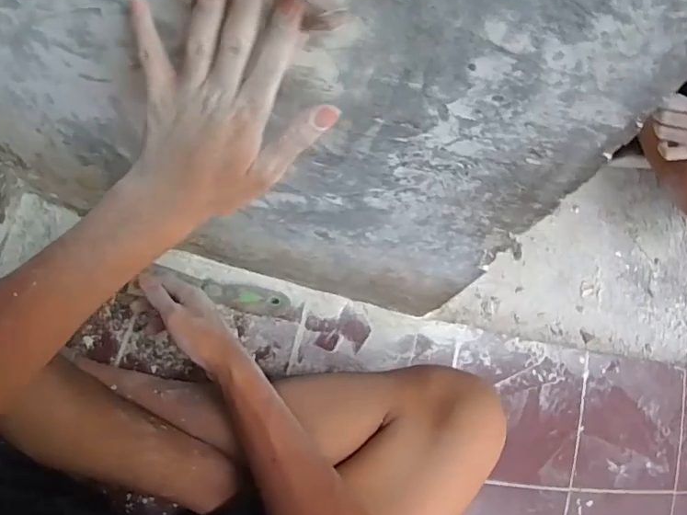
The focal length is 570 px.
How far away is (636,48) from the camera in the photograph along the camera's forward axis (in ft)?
0.84

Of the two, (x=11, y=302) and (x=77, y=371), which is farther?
(x=77, y=371)

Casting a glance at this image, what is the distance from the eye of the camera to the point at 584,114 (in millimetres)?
315

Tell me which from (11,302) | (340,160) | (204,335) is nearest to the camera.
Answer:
(11,302)

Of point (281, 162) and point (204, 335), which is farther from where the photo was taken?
point (204, 335)

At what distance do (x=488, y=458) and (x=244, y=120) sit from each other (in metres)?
0.38

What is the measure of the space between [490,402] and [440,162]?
24.6 cm

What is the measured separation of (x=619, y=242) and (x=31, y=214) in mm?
896

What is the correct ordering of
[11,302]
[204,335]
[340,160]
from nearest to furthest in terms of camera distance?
[11,302] < [340,160] < [204,335]

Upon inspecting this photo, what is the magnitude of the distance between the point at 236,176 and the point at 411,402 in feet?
0.94

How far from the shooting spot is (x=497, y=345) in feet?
2.43

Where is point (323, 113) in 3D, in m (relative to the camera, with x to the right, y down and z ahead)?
(-0.012, -0.086, 0.331)

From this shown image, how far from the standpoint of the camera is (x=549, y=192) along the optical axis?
39.5 centimetres

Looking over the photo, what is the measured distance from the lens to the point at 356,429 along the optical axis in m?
0.49

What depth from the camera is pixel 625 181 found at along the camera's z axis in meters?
0.92

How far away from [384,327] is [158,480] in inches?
13.37

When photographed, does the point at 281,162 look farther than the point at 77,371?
No

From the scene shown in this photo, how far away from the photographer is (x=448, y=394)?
519 mm

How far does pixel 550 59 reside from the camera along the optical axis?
0.28 metres

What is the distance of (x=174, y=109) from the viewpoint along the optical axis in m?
0.33

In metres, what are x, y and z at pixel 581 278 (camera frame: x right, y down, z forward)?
(0.373, 0.046, 0.832)

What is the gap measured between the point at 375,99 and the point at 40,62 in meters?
0.27

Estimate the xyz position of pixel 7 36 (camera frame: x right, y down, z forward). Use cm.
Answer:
(-25.8, -16.3, 35.4)
